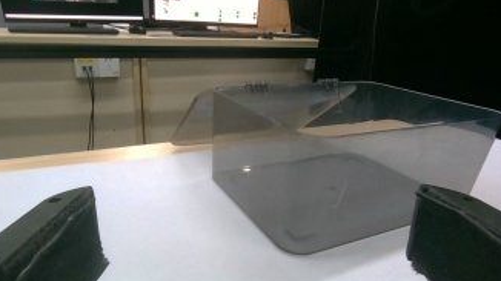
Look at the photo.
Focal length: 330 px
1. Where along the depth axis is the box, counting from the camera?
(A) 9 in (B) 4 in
A
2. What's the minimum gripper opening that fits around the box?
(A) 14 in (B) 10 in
B
